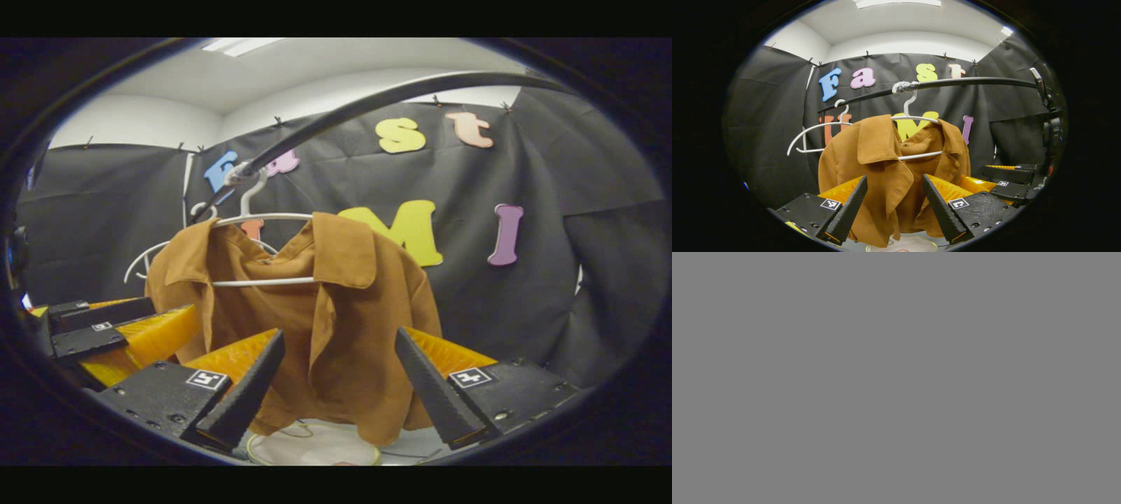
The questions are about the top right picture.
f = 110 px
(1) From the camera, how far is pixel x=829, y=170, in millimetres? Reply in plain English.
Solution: Seen from the camera, pixel x=829, y=170 lies at a depth of 158 mm.
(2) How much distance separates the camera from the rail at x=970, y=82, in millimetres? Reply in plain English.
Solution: Seen from the camera, the rail at x=970, y=82 lies at a depth of 151 mm.
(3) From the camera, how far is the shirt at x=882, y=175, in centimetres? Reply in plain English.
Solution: In this image, the depth of the shirt at x=882, y=175 is roughly 18.1 cm.
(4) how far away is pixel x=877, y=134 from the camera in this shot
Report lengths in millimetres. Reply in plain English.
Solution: The depth of pixel x=877, y=134 is 174 mm.
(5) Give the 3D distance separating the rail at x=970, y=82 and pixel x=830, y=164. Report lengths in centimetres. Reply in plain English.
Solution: The direct distance between the rail at x=970, y=82 and pixel x=830, y=164 works out to 29.9 cm.
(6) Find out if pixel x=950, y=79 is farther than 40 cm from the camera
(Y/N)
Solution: N
